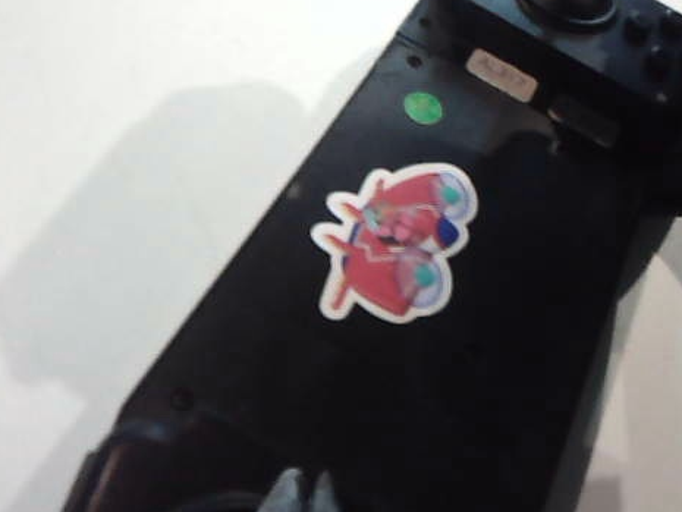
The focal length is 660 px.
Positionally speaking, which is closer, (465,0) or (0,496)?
(0,496)

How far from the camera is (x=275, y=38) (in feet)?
0.651

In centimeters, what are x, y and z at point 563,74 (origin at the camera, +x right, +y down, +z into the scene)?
(6.1, -5.0, 17.9)

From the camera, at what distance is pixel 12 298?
0.151m

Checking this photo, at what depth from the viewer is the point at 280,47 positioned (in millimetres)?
198

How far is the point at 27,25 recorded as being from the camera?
17.7 centimetres

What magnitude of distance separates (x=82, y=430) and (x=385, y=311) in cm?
6.9

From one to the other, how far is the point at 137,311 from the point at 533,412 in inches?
3.61

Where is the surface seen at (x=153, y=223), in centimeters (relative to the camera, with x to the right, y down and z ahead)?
(-4.6, -0.8, 16.6)

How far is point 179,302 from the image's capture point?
161 mm

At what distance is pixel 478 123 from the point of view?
0.172 metres

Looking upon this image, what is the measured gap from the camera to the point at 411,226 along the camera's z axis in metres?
0.154

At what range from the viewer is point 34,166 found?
16.3 centimetres

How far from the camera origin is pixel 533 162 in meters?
0.170

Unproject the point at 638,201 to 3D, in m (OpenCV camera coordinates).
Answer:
(0.078, -0.014, 0.172)

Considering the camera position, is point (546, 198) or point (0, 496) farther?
point (546, 198)

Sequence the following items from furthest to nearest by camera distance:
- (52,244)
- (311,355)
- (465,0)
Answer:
(465,0) → (52,244) → (311,355)

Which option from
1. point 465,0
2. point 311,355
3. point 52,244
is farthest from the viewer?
point 465,0

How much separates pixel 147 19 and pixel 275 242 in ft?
0.282

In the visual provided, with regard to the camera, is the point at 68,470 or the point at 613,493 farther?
the point at 613,493

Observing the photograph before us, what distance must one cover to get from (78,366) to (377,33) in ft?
0.435

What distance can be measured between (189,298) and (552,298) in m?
0.086
